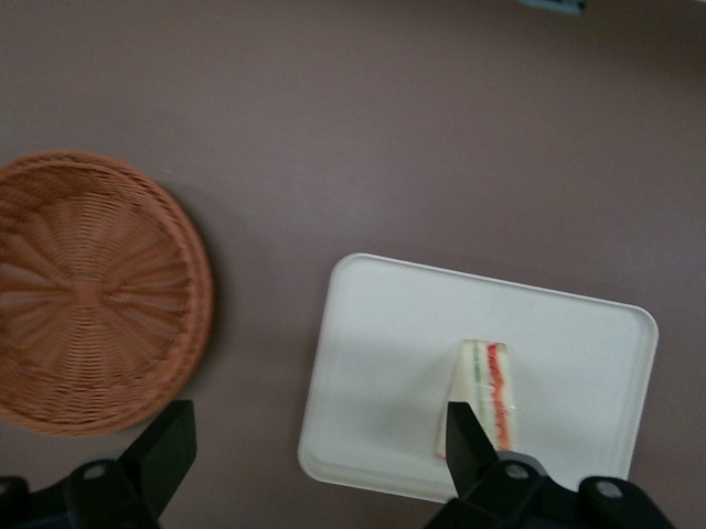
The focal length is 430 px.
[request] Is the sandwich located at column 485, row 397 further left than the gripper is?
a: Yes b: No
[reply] b: No
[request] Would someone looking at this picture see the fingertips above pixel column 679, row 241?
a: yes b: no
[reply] b: no
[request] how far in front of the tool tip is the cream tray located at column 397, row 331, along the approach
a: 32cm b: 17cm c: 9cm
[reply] a: 32cm
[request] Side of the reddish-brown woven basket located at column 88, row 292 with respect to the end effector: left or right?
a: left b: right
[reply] a: left
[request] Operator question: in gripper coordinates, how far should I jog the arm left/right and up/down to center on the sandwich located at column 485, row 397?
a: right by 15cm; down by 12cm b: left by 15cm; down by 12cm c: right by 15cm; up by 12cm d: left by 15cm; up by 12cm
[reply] a: right by 15cm; down by 12cm
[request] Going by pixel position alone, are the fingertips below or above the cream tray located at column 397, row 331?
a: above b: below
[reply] b: below
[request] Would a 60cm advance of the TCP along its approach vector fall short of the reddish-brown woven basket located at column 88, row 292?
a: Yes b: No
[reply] b: No
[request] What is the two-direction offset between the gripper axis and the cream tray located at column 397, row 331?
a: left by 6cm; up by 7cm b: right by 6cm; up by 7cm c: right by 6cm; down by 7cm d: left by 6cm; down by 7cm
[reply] c: right by 6cm; down by 7cm
